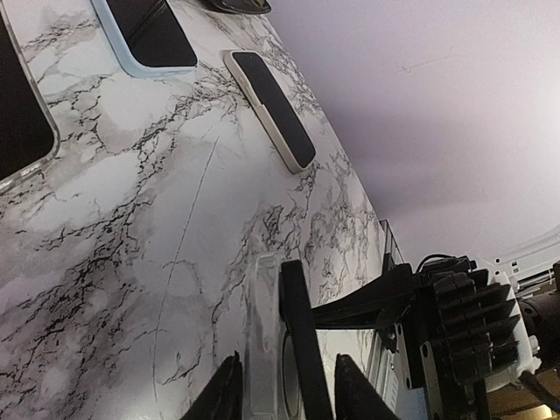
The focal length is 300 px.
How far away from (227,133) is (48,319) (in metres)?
0.19

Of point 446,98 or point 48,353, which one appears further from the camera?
point 446,98

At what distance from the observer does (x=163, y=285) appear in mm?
141

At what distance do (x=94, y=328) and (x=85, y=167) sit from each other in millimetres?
77

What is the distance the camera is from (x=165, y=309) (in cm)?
13.7

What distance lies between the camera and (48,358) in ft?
0.26

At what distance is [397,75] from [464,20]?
0.19 m

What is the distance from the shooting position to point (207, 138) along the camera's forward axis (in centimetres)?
21.2

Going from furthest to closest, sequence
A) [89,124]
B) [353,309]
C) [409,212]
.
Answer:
[409,212] → [353,309] → [89,124]

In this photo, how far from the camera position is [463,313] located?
75 millimetres

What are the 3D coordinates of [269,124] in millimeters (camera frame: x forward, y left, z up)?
(288, 16, 92)

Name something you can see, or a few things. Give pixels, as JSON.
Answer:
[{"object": "phone case", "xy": [261, 325]}]

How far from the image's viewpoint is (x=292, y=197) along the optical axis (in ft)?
0.96

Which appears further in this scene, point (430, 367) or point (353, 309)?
point (353, 309)

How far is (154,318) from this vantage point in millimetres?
130

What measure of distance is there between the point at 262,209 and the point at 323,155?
0.672 ft

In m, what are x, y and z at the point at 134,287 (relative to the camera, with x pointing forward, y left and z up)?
(0.127, 0.073, -0.034)

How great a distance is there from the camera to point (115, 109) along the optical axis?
0.483 feet
